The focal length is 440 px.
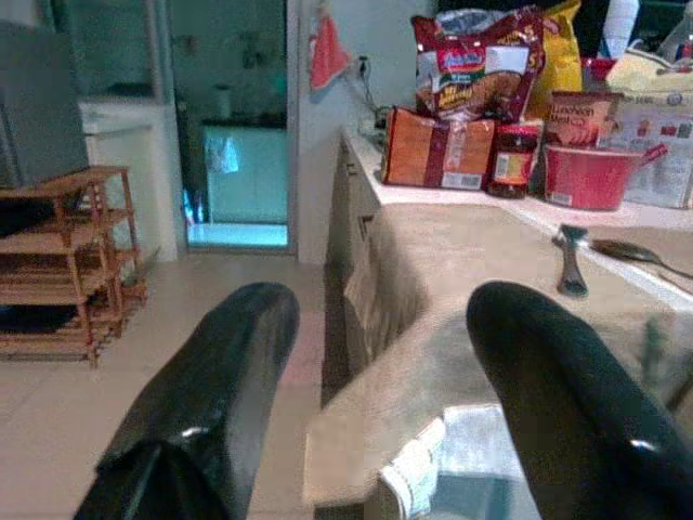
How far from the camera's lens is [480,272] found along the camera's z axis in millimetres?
366

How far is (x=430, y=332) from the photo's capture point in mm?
298

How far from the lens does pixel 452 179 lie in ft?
2.260

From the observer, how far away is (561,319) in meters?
0.077

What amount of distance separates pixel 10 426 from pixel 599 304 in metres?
1.315

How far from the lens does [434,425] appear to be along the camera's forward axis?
30.6cm

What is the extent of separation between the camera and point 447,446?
30.4 centimetres

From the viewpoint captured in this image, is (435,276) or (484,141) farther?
(484,141)

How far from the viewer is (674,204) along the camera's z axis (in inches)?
25.11

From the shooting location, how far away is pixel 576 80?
0.667 meters

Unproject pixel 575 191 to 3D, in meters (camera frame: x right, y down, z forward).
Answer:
(0.309, -0.095, 0.605)

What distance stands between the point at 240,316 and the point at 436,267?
31.1cm

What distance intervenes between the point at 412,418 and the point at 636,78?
63.4cm

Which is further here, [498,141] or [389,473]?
[498,141]

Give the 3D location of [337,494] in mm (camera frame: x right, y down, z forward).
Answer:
(-10, 156, 290)

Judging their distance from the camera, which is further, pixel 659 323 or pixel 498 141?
pixel 498 141

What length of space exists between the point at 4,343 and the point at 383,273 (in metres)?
1.304

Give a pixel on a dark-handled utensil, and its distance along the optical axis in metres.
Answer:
(571, 263), 0.391 metres
